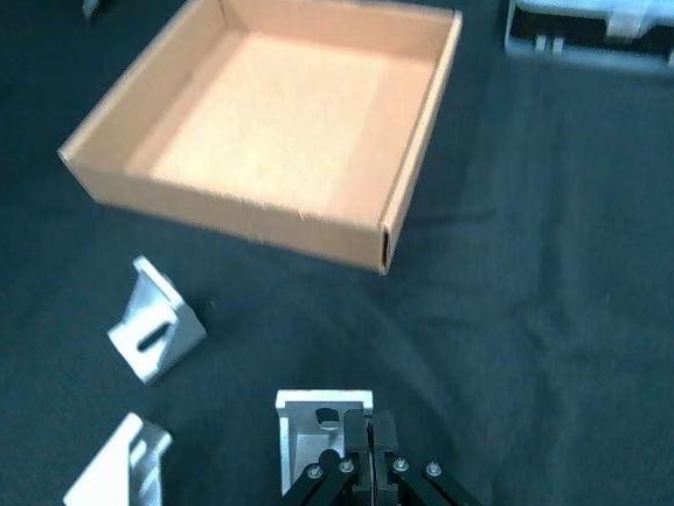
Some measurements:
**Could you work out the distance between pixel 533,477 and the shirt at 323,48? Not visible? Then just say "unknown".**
unknown

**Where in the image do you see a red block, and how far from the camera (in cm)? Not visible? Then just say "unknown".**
unknown

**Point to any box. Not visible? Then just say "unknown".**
230,219

